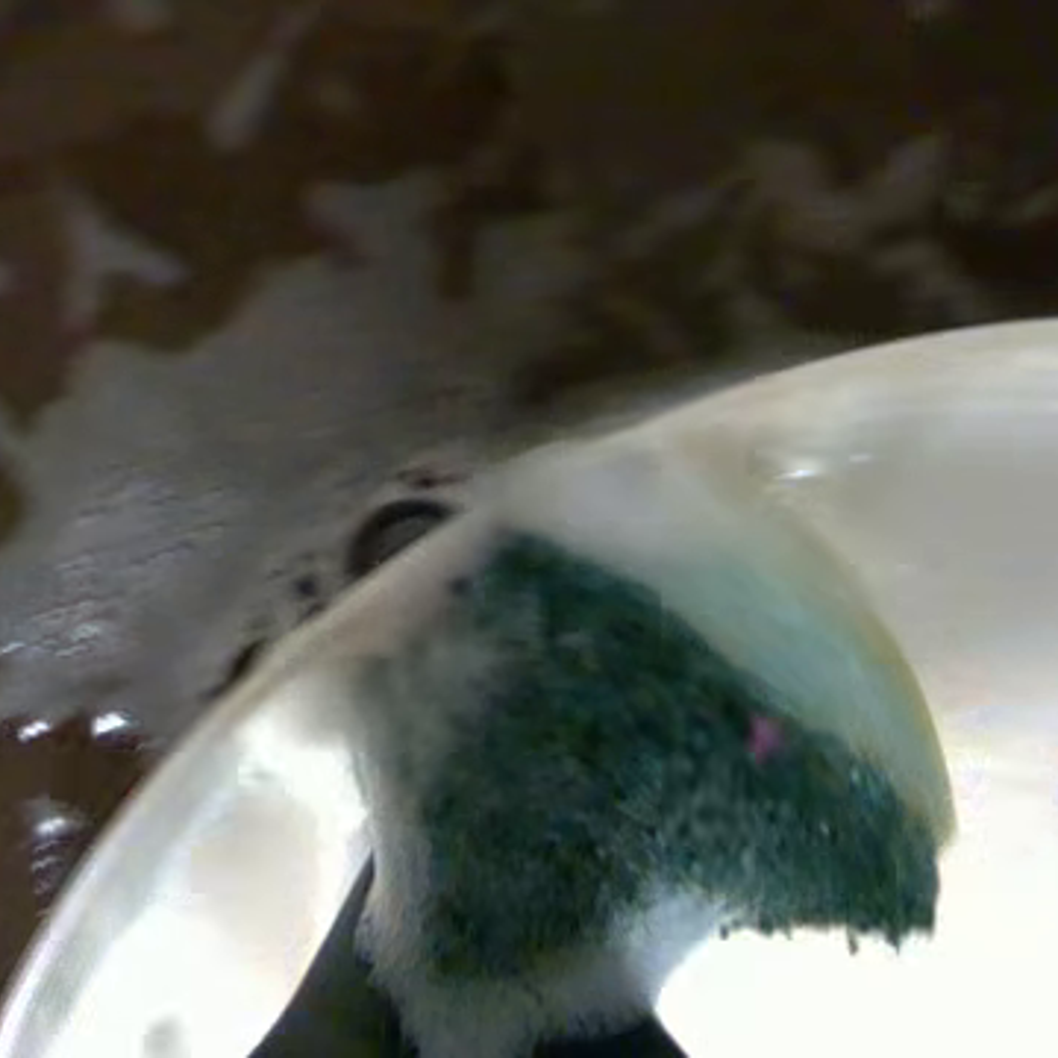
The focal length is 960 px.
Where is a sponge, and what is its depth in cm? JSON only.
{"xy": [627, 750], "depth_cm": 8.0}
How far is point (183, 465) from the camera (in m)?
0.083
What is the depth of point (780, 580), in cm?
8.8
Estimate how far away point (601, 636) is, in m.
0.082
